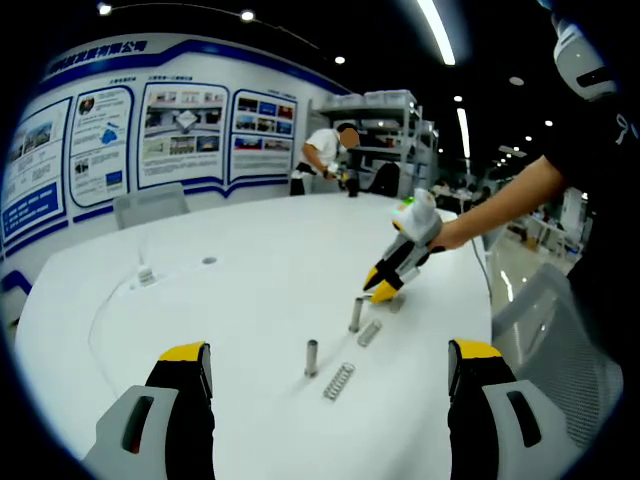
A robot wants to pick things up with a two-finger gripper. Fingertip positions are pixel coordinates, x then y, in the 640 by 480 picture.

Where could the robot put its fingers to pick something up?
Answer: [[342, 316], [369, 316]]

